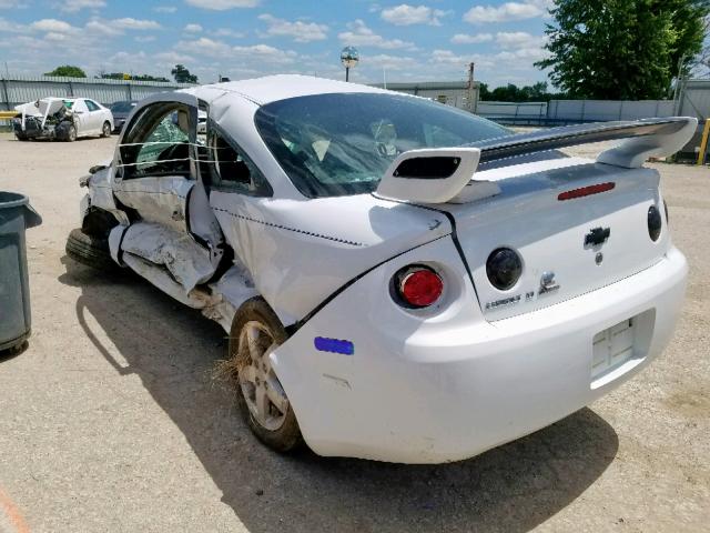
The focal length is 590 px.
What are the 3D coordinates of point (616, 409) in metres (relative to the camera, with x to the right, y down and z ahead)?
(1.37, 0.75, 3.10)

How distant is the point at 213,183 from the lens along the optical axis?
3160 mm

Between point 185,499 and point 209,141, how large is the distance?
177 centimetres

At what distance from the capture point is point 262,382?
2.69 metres

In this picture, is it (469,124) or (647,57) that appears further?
(647,57)

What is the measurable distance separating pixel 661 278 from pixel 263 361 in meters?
1.74

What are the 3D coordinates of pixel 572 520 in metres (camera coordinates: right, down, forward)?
(0.84, 0.97, 2.28)

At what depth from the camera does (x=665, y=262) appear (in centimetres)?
257

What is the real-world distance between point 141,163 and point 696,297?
4.44 meters

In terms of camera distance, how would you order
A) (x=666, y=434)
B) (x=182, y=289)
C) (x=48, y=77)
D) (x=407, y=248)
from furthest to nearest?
(x=48, y=77), (x=182, y=289), (x=666, y=434), (x=407, y=248)

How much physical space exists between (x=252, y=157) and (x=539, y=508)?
6.29ft

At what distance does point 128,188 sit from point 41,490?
7.62 ft

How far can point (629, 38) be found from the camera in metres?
35.1

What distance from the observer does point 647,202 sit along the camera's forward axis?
8.23 ft

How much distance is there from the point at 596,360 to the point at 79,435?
2349 millimetres

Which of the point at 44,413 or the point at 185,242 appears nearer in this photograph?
the point at 44,413

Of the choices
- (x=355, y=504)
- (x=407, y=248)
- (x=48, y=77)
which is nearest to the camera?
(x=407, y=248)

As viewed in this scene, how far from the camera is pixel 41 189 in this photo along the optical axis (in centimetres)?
1022

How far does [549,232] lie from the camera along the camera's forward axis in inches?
83.9

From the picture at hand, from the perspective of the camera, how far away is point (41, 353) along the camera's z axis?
3748mm

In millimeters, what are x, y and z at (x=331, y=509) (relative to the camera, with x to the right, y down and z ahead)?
(-94, 959, 2342)

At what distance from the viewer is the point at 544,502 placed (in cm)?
237

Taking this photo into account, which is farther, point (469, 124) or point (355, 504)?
point (469, 124)
